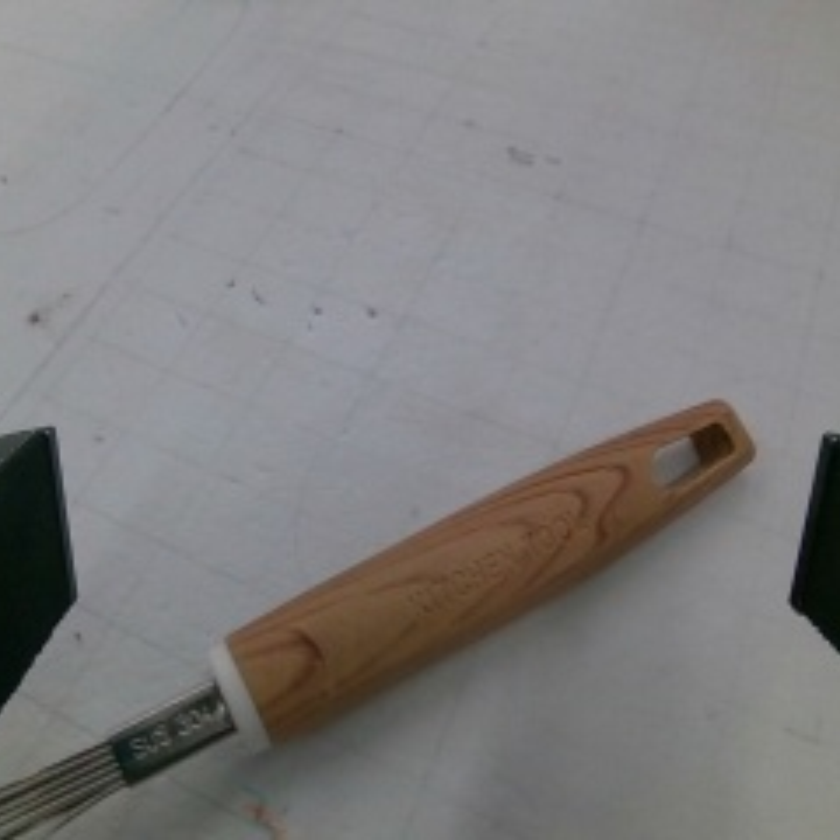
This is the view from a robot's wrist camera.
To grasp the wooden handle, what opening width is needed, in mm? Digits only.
21
